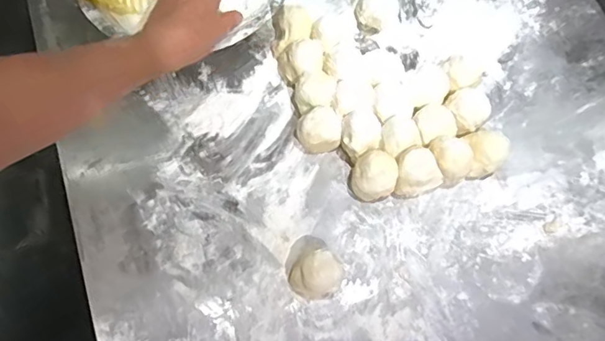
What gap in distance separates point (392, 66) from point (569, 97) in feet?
0.841

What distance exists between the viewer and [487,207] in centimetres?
63.6

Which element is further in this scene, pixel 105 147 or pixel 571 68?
pixel 571 68

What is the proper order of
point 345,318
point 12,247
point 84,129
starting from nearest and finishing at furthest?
point 345,318
point 84,129
point 12,247

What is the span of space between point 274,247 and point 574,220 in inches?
15.33

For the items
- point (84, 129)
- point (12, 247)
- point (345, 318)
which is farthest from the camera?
point (12, 247)

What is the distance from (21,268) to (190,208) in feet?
3.374

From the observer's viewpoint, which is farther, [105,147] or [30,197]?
[30,197]

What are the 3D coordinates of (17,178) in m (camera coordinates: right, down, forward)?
(-0.855, 0.025, 1.481)

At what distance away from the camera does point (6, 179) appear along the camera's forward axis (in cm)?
147.3

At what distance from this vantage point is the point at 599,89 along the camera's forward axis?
2.284 feet

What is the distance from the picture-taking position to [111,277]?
0.590 meters

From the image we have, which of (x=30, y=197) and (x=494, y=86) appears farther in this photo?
(x=30, y=197)

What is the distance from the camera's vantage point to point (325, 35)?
0.651 m

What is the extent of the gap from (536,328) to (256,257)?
0.348 metres

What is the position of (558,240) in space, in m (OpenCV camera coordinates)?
(0.327, 0.089, 0.629)

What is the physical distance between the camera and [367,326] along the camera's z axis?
58.1 centimetres

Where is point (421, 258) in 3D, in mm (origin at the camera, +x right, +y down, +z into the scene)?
(148, 109, 612)

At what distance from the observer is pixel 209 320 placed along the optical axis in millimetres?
580

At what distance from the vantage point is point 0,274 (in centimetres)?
137.5

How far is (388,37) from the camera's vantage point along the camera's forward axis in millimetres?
706

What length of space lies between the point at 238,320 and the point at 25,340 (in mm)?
1012

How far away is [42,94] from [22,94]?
0.045 feet
